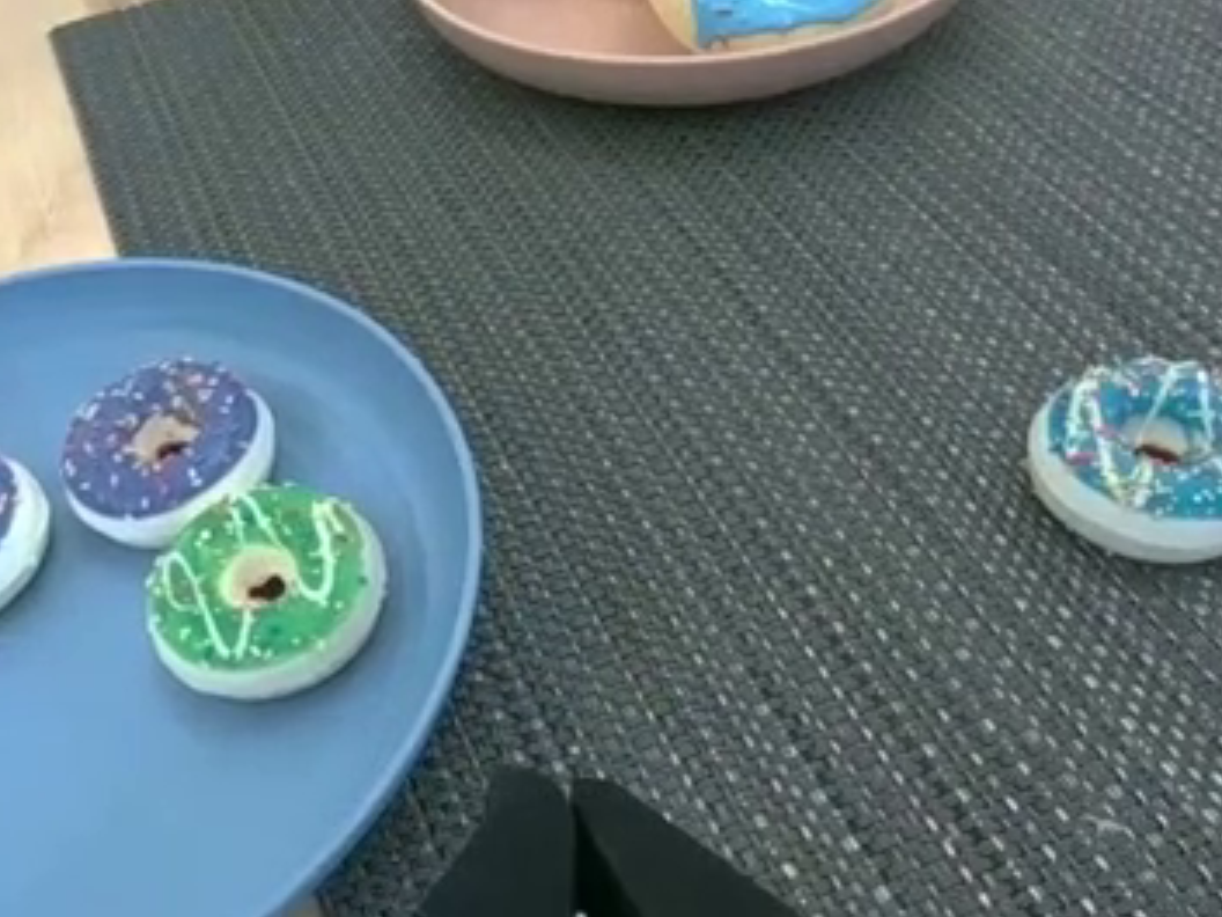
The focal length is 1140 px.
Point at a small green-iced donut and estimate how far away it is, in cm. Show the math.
Pixel: (265, 585)
Opposite edges: (150, 632), (381, 555)
Apparent size = √((381 - 150)² + (632 - 555)²) = 243 px
True size ≈ 4.8 cm
Depth = focal length × true size / apparent size = 1140 × 4.8 / 243 = 22.5 cm
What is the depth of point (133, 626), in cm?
24.2
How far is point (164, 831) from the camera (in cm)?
21.1
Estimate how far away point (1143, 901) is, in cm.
18.8
